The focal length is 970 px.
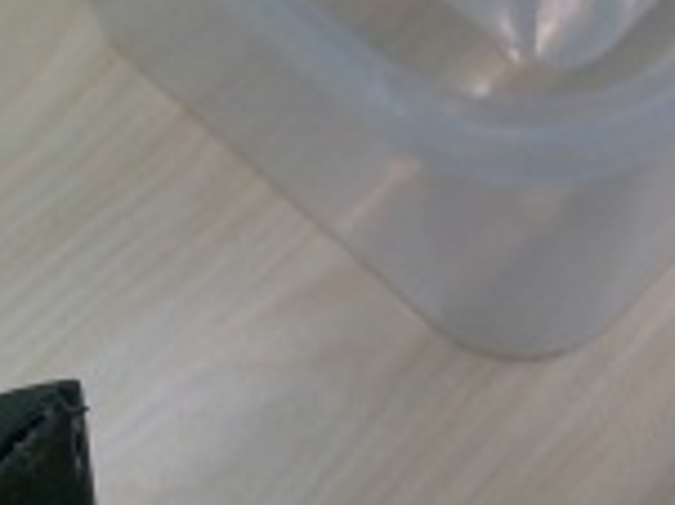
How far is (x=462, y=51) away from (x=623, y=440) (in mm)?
113

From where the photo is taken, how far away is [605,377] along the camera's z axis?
0.707ft

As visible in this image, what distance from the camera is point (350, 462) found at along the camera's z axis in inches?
8.55

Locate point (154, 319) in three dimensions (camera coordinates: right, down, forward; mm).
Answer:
(-43, 17, 242)

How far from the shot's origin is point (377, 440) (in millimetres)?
218

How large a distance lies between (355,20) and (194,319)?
0.307 feet

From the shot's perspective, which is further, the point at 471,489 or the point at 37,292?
the point at 37,292

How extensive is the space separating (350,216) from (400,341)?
31 millimetres

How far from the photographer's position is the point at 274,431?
224 mm

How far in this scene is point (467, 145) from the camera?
0.509ft

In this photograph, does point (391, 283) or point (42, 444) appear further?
point (391, 283)

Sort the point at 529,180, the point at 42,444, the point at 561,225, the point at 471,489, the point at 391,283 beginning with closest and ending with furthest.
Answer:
the point at 42,444 → the point at 529,180 → the point at 561,225 → the point at 471,489 → the point at 391,283

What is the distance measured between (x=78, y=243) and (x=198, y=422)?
0.059 m

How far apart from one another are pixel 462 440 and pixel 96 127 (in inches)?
5.06

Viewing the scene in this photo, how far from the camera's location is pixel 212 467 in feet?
0.730

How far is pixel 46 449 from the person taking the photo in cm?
8.5

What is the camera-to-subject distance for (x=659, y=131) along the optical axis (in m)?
0.155

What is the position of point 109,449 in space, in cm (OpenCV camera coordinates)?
(-5.1, 4.6, 22.9)

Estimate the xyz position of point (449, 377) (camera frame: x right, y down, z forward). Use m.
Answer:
(0.026, 0.029, 0.222)

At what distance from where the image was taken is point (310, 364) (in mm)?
229

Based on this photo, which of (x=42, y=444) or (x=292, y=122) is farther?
(x=292, y=122)

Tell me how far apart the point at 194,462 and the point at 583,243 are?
0.330 ft

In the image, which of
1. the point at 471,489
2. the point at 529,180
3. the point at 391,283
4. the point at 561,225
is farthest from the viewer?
the point at 391,283
